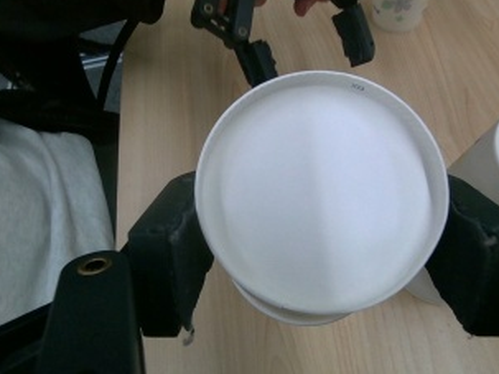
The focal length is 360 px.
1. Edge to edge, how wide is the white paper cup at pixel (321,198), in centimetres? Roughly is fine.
Approx. 5 cm.
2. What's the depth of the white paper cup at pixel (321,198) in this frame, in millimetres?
Approx. 79 mm.
